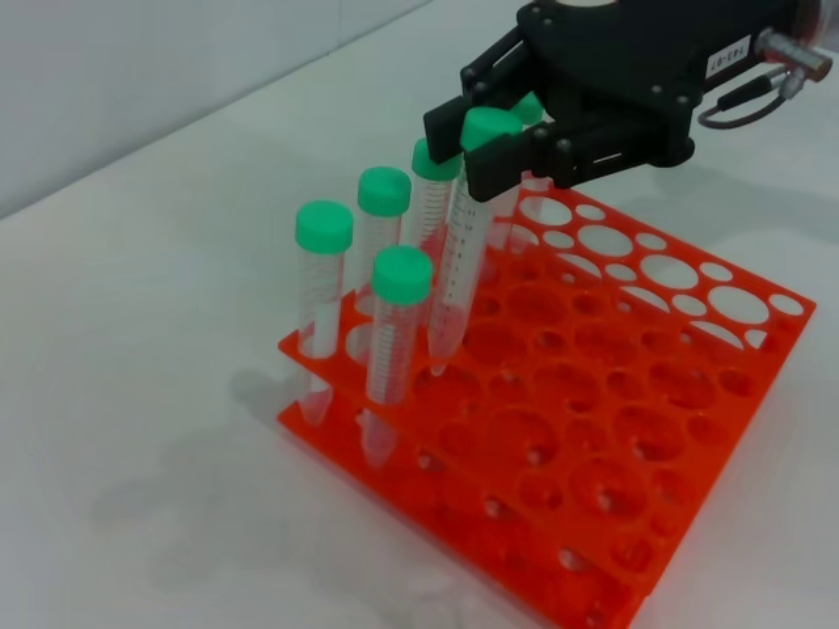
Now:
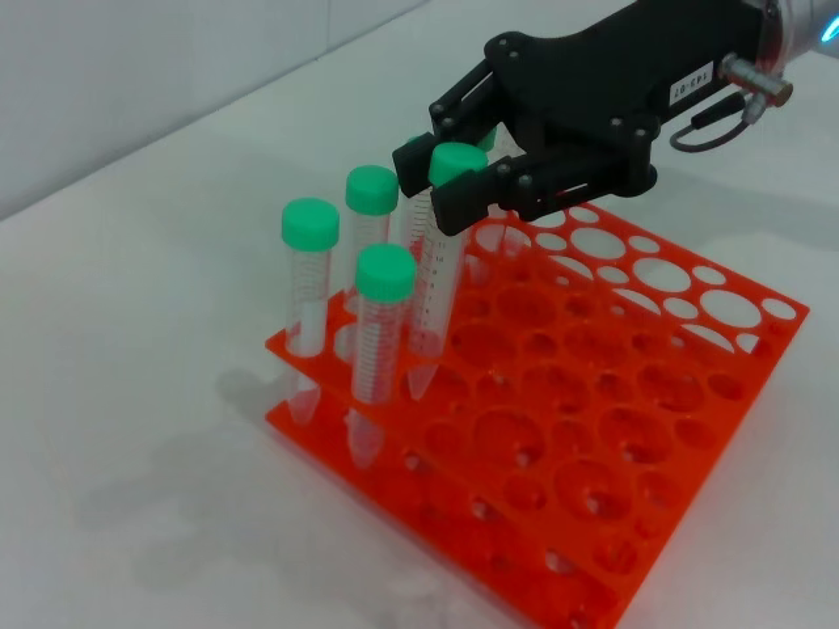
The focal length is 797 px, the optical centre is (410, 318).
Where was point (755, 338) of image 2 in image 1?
[763, 334]
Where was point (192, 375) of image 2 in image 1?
[203, 376]
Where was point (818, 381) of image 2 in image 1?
[826, 377]
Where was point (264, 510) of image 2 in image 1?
[278, 510]
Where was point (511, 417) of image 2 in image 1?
[524, 416]
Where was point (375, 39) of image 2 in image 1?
[377, 37]
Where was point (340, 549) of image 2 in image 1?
[354, 549]
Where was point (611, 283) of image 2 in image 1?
[619, 281]
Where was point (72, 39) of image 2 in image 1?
[78, 41]
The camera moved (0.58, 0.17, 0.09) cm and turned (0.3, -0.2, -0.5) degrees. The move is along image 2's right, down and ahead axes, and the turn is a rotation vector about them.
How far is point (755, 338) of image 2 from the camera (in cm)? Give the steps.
In image 1: (763, 334)
Lens distortion: small
Corrected for the turn = (763, 334) rotated by (-0.3, 0.2, 0.5) degrees = (766, 341)
Parallax in x = 766 − 755 = 11 px
Pixels from centre = 766 − 410 = 356 px
Depth = (focal length × move right − pixels from centre × move ahead) / parallax = (797 × 0.58 − 356 × 0.09) / 11 = (462.26 − 32.04) / 11 = 430.22 / 11 = 39.1 cm
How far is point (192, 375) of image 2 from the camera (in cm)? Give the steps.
In image 1: (203, 376)
Lens distortion: small
Corrected for the turn = (203, 376) rotated by (-0.3, 0.2, 0.5) degrees = (205, 378)
Parallax in x = 205 − 192 = 13 px
Pixels from centre = 205 − 410 = -205 px
Depth = (focal length × move right − pixels from centre × move ahead) / parallax = (797 × 0.58 − (-205) × 0.09) / 13 = (462.26 − (-18.45)) / 13 = 480.71 / 13 = 37.0 cm
